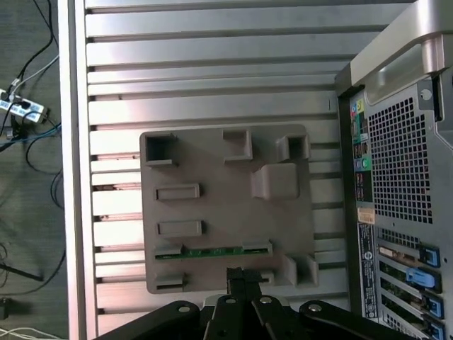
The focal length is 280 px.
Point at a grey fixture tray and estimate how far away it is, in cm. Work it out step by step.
Location: (225, 191)
Endpoints: (143, 212), (311, 203)
Span in the image = √((311 − 143)² + (212 − 203)²) = 168 px
Real span ≈ 21.6 cm
Distance = focal length × real span ÷ span in the image = 280 × 21.6 ÷ 168 = 36.0 cm
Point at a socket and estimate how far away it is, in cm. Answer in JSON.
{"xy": [16, 110], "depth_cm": 113.2}
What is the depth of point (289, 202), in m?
0.36
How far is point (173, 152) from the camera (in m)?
0.36
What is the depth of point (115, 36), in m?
0.37
